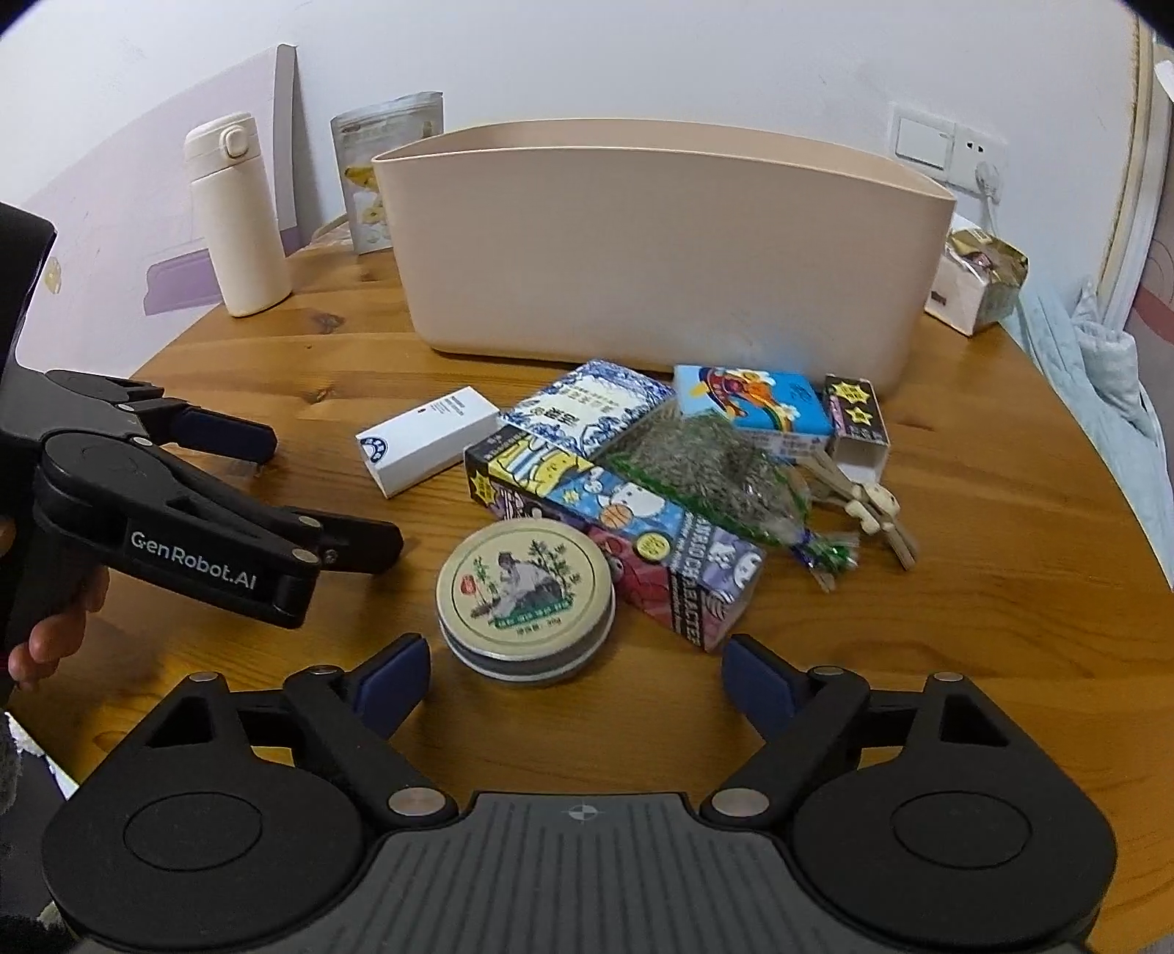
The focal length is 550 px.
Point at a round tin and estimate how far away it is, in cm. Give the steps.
Position in the image: (525, 591)
Edges: (435, 601), (615, 601)
Span in the image = 615 - 435 = 180 px
Physical span ≈ 5.3 cm
Distance from the camera = focal length × physical span / span in the image = 550 × 5.3 / 180 = 16.2 cm
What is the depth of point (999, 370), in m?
0.301
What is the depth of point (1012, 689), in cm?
14.3
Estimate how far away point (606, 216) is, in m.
0.209
